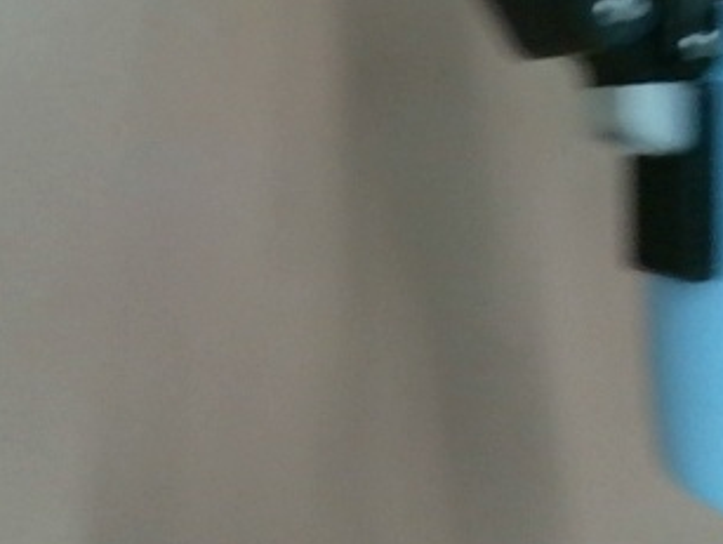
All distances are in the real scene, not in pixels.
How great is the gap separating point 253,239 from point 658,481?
306 millimetres

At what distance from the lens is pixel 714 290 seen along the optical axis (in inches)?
7.24

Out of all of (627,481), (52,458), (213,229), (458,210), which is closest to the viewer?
(52,458)

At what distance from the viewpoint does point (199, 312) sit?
0.530 metres

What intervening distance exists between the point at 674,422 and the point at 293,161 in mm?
423

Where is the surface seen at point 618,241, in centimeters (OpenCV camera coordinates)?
(18.9, -2.3, 67.6)

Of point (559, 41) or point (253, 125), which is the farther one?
point (253, 125)

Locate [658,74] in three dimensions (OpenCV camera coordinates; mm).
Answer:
(56, -37, 171)

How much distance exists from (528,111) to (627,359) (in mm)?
201

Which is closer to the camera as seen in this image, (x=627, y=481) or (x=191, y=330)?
(x=191, y=330)

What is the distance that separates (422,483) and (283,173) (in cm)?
21.3

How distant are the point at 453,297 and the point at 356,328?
0.245ft

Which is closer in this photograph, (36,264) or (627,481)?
(36,264)

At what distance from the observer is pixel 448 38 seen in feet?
2.290

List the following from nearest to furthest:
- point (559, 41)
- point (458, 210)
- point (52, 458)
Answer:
point (559, 41) < point (52, 458) < point (458, 210)

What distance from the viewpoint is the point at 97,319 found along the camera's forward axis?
1.658 feet

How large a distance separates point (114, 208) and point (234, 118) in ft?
0.346

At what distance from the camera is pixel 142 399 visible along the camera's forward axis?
497 mm

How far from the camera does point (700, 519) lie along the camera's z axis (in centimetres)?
60.2

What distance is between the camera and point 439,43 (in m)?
0.692

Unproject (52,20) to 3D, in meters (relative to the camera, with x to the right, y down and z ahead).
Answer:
(-0.197, -0.161, 0.574)

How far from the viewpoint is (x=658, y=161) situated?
0.181m

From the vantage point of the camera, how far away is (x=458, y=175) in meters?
0.645
